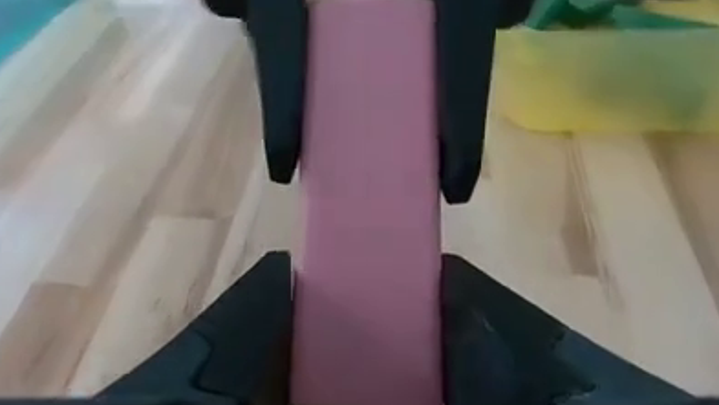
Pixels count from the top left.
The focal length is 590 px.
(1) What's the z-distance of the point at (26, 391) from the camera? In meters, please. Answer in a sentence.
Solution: I'd estimate 0.234 m.
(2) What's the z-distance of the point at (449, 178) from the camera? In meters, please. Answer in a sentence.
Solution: I'd estimate 0.106 m.
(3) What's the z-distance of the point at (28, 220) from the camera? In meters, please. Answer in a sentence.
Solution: I'd estimate 0.307 m.
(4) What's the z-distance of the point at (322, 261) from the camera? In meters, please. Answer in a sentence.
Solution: I'd estimate 0.097 m.
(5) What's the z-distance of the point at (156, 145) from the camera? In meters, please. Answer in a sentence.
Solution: I'd estimate 0.354 m.
